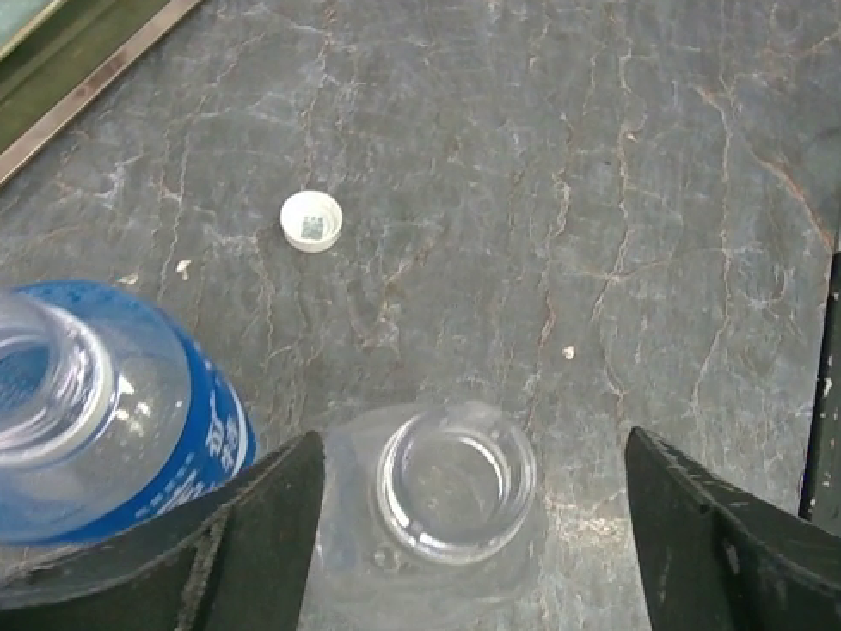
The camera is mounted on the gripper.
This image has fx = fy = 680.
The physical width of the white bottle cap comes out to 31 millimeters.
